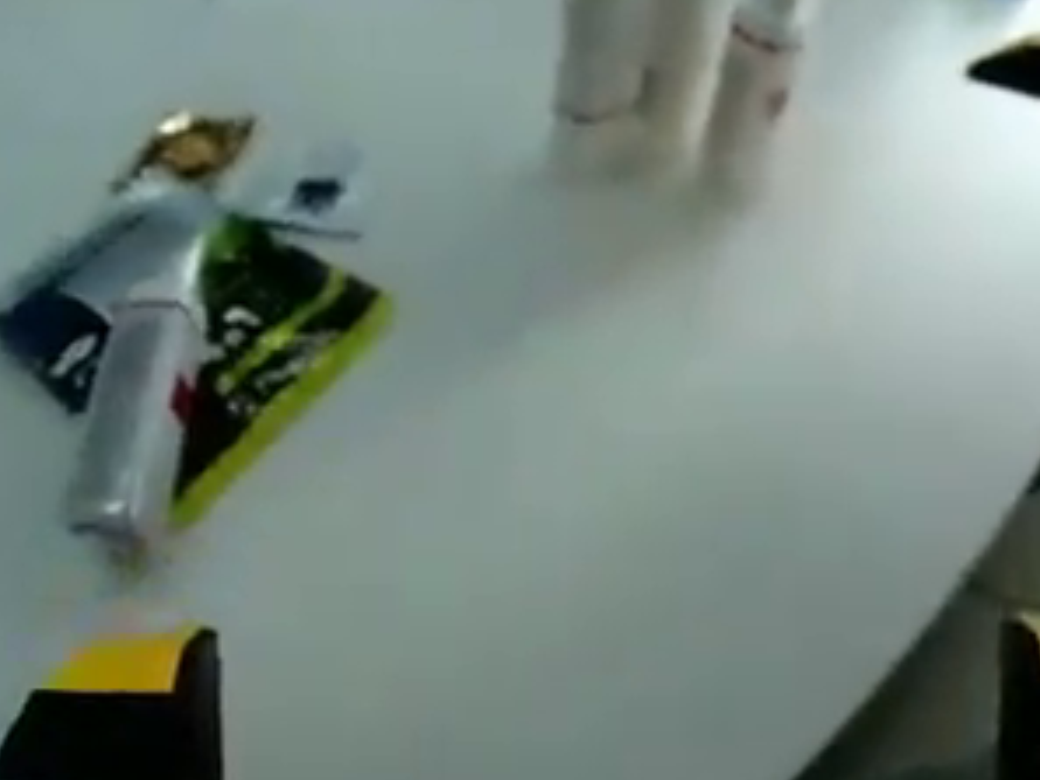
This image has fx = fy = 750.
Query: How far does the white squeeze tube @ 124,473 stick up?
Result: As it sits, the white squeeze tube @ 124,473 is 3.2 centimetres tall.
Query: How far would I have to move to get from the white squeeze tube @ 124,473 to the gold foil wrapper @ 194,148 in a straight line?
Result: Taking depth into account, the white squeeze tube @ 124,473 and the gold foil wrapper @ 194,148 are 21.2 centimetres apart.
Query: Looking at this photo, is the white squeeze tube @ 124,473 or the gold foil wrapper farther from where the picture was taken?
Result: In this photo, of the white squeeze tube @ 124,473 and the gold foil wrapper, the more distant one is the gold foil wrapper.
